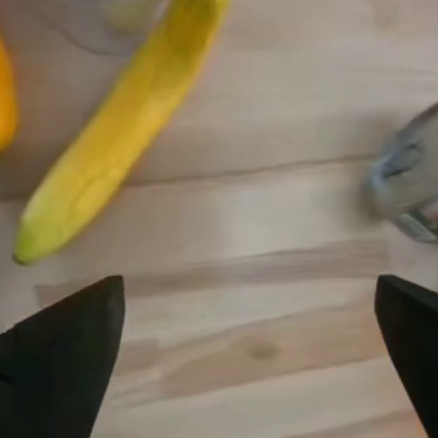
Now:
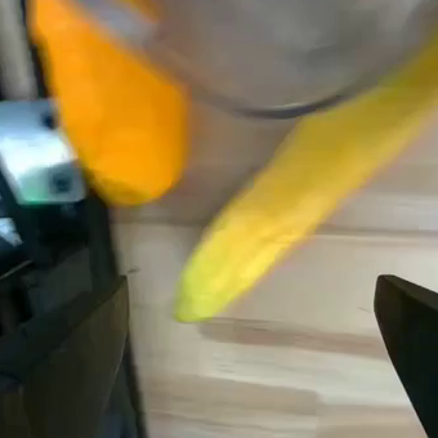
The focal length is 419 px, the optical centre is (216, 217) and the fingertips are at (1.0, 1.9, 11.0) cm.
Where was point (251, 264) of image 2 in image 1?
[86, 197]
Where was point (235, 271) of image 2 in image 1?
[72, 204]
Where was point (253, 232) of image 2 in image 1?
[82, 172]
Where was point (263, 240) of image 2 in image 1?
[92, 177]
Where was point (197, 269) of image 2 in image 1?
[36, 209]
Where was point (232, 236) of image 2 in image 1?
[65, 176]
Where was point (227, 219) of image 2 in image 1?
[58, 167]
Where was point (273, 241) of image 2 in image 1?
[100, 177]
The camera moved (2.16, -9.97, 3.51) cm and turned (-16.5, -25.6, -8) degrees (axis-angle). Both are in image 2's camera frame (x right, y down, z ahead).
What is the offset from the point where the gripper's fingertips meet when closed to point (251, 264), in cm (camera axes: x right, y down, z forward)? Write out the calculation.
Same point in image 1: (86, 197)
Lens distortion: small
Corrected for the turn = (86, 197) rotated by (16.5, 25.6, 8) degrees = (289, 67)
Shift in y = 67 - 264 = -197 px
Pixels from centre = 67 - 217 = -150 px
Depth = (focal length * move down - pixels from centre * move ahead) / shift = (419 * (-9.97) - (-150) * 3.51) / (-197) = (-4177.43 - (-526.5)) / (-197) = -3650.93 / (-197) = 18.5 cm
Right of the camera = (x - centre x) * depth / focal length = (251 - 216) * 18.5 / 419 = 1.5 cm
Down from the camera = (y - centre y) * depth / focal length = (264 - 217) * 18.5 / 419 = 2.1 cm
Offset = (right, down, depth) - fingertips = (1.5, 2.1, 18.5) - (1.0, 1.9, 11.0) = (0.5, 0.2, 7.5) cm
Would the fingertips close on that exact spot? no
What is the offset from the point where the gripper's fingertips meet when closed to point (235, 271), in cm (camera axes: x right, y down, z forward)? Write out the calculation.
Same point in image 1: (72, 204)
Lens distortion: small
Corrected for the turn = (72, 204) rotated by (16.5, 25.6, 8) degrees = (275, 73)
Shift in y = 73 - 271 = -198 px
Pixels from centre = 73 - 217 = -144 px
Depth = (focal length * move down - pixels from centre * move ahead) / shift = (419 * (-9.97) - (-144) * 3.51) / (-198) = (-4177.43 - (-505.44)) / (-198) = -3671.99 / (-198) = 18.5 cm
Right of the camera = (x - centre x) * depth / focal length = (235 - 216) * 18.5 / 419 = 0.8 cm
Down from the camera = (y - centre y) * depth / focal length = (271 - 217) * 18.5 / 419 = 2.4 cm
Offset = (right, down, depth) - fingertips = (0.8, 2.4, 18.5) - (1.0, 1.9, 11.0) = (-0.2, 0.5, 7.5) cm
Would the fingertips close on that exact spot? no
